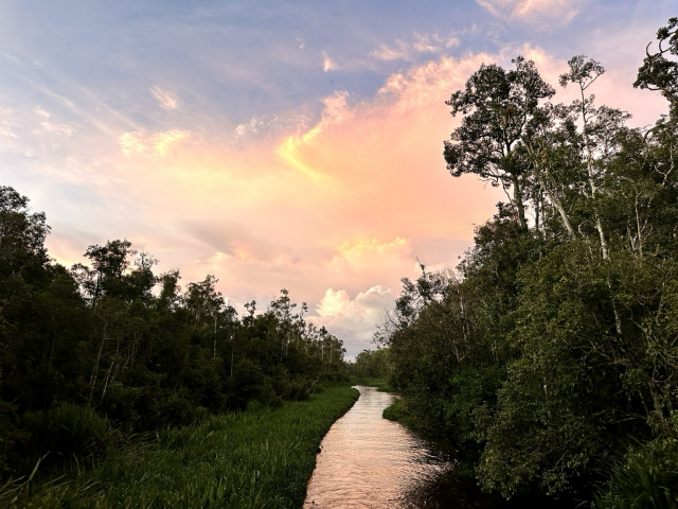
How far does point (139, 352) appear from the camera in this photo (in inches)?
912

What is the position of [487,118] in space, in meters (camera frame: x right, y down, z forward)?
(10.49, -9.60, 24.98)

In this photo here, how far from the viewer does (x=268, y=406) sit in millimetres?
29625

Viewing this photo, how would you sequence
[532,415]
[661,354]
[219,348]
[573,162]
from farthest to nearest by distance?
[219,348] > [573,162] > [532,415] > [661,354]

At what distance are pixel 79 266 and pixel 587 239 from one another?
45471mm

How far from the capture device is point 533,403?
1056 cm

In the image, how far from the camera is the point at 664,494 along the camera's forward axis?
7.12 metres

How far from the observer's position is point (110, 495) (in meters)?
8.85

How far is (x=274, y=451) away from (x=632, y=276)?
14.7 meters

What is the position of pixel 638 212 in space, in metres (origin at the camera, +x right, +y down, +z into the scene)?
(12.20, -1.71, 14.45)

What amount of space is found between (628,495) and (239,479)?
10.3m

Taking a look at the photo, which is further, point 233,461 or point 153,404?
point 153,404

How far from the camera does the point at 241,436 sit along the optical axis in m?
18.6

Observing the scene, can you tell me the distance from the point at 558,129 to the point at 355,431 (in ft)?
82.3

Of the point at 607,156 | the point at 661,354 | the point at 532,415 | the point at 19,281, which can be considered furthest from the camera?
the point at 607,156

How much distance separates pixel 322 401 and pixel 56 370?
29393mm

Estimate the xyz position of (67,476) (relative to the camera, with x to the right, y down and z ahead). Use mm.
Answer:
(-7990, 6526, 10422)

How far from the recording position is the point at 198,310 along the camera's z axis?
151ft

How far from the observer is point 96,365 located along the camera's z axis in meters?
16.1

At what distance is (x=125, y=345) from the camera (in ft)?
68.4

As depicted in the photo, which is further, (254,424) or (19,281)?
(254,424)

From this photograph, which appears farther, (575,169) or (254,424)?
(254,424)

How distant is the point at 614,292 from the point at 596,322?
1.01 m
